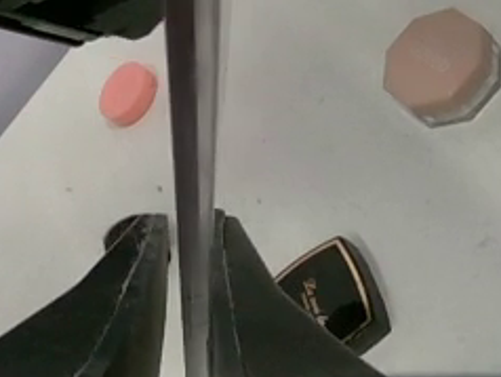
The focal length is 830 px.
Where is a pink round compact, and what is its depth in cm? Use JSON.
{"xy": [131, 89], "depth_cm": 70.1}
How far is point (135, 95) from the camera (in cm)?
69.5
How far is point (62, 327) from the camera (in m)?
0.091
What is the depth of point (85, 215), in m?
0.693
